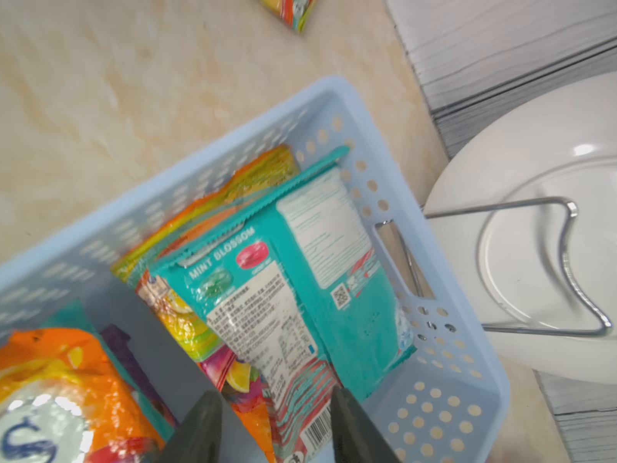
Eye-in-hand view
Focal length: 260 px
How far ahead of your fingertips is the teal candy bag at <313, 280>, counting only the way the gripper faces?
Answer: 0.067 m in the pointing direction.
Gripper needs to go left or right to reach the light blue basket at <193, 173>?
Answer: The answer is left.
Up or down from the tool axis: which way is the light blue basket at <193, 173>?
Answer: It's up in the gripper's frame.
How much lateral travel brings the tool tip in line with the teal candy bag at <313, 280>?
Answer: Looks like 0.020 m right.
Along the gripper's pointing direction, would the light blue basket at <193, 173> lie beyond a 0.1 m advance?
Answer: no
